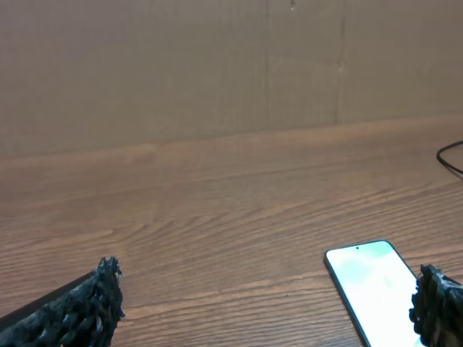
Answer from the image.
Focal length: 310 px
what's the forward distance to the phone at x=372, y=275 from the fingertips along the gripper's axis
15.8 centimetres along the approach axis.
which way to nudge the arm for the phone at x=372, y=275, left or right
The answer is right.
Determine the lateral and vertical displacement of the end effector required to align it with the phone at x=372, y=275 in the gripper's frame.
Shift 9.8 centimetres to the right and 14.8 centimetres down.
